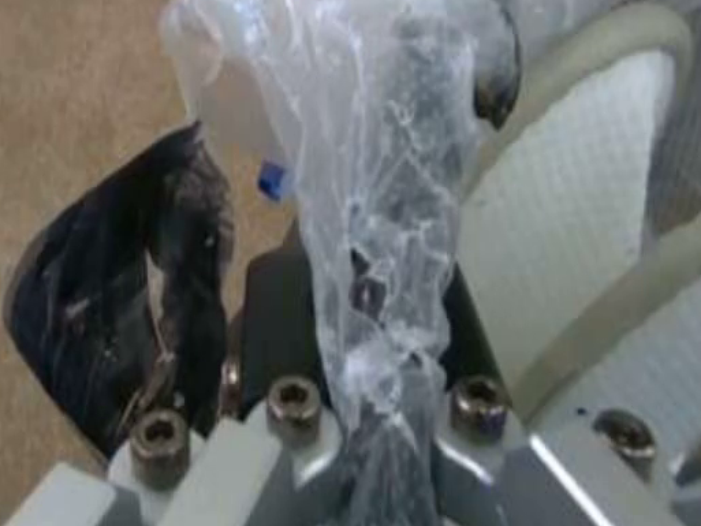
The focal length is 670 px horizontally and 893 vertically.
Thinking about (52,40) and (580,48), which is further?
(52,40)

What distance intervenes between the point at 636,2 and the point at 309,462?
10.5 centimetres

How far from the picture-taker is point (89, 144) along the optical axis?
0.601 m

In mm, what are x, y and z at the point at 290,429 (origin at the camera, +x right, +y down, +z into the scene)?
(-9, 18, 96)

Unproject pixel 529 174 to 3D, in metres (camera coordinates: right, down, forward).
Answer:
(0.037, -0.014, 0.144)

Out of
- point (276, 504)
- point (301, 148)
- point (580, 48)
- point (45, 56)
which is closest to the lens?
point (276, 504)

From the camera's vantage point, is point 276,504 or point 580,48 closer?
point 276,504

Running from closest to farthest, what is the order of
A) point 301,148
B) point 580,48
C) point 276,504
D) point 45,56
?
point 276,504, point 301,148, point 580,48, point 45,56

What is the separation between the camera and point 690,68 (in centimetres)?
17.2

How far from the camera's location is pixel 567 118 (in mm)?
144

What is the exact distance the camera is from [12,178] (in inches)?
22.07

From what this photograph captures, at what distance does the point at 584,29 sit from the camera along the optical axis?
14.2cm

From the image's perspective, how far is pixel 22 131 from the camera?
59.2 centimetres

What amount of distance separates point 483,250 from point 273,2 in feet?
0.200

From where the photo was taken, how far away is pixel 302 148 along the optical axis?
11.0cm

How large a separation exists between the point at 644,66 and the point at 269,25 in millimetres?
84

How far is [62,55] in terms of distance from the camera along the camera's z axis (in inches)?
26.05

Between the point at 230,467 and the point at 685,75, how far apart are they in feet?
0.433

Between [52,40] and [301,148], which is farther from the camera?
[52,40]

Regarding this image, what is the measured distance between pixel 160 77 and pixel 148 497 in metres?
0.632

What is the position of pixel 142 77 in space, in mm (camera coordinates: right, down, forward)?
(-214, -144, 668)

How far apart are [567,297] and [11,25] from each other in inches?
27.25

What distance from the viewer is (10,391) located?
17.98 inches
